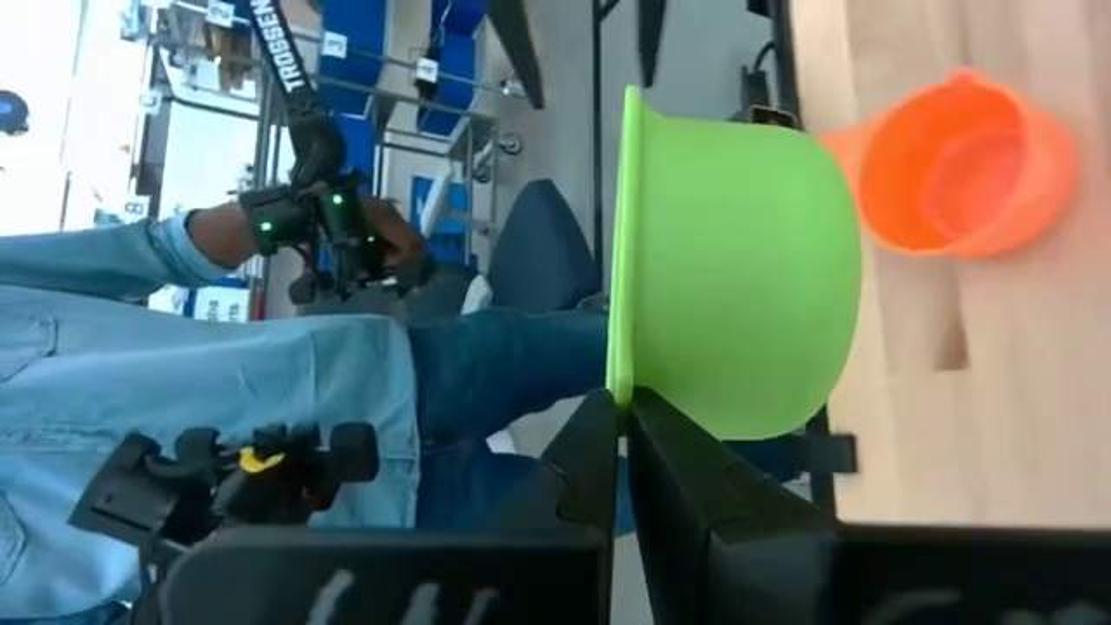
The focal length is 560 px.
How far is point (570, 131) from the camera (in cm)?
275.2
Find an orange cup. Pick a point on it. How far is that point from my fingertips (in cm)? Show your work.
Where the fingertips would meet: pixel (612, 412), depth ≈ 10.9 cm
Orange cup: pixel (959, 164), depth ≈ 31.0 cm
Forward = object depth - fingertip depth = 31.0 - 10.9 = 20.1 cm
Right of the fingertips ≈ 21.3 cm
Down from the fingertips ≈ -10.4 cm
Distance = √(forward² + right² + down²) = √(20.1² + 21.3² + (-10.4)²) = 31.1 cm
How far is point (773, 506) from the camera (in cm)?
6.2
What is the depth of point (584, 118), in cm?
264.4
